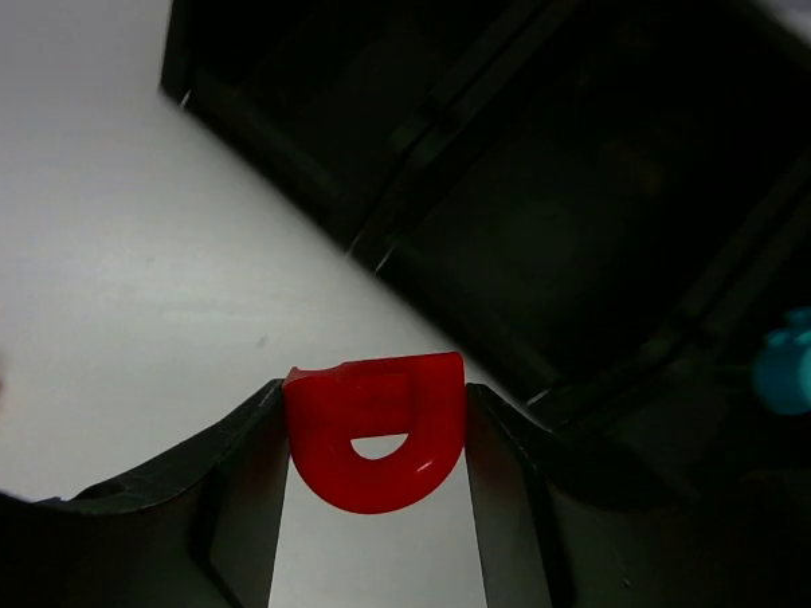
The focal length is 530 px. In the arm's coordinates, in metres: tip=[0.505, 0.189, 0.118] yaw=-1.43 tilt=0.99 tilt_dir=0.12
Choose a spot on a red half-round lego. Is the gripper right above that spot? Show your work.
Red half-round lego: pixel (377, 430)
Spot straight below the gripper: (376, 393)
Offset right in the image ≈ 0.000 m
Offset up in the image ≈ -0.009 m
Image right, in the arm's axes = (cos(yaw), sin(yaw)) = (cos(-1.43), sin(-1.43)) = (0.140, -0.990)
Image up, in the arm's axes = (-sin(yaw), cos(yaw)) = (0.990, 0.140)
Move = offset right * image right + offset up * image up = 0.000 * (0.140, -0.990) + (-0.009) * (0.990, 0.140) = (-0.009, -0.001) m
Goal = tip + move = (0.505, 0.189) + (-0.009, -0.001) = (0.496, 0.188) m
Length of the move = sqrt((-0.009)^2 + (-0.001)^2) = 0.009 m
Lined up (within 0.02 m)? 0.009 < 0.02, so yes
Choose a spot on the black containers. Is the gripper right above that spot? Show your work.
Black containers: pixel (555, 201)
Spot straight below the gripper: (376, 393)
Offset right in the image ≈ 0.090 m
Offset up in the image ≈ 0.095 m
Image right, in the arm's axes = (cos(yaw), sin(yaw)) = (cos(-1.43), sin(-1.43)) = (0.140, -0.990)
Image up, in the arm's axes = (-sin(yaw), cos(yaw)) = (0.990, 0.140)
Move = offset right * image right + offset up * image up = 0.090 * (0.140, -0.990) + 0.095 * (0.990, 0.140) = (0.107, -0.076) m
Goal = tip + move = (0.505, 0.189) + (0.107, -0.076) = (0.612, 0.113) m
Length of the move = sqrt(0.107^2 + (-0.076)^2) = 0.131 m
Lined up (within 0.02 m)? 0.131 >= 0.02, so no
